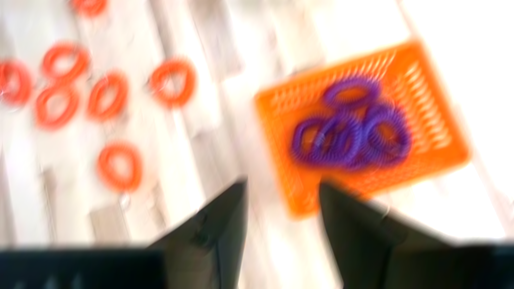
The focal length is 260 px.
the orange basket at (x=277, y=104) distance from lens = 26 centimetres.
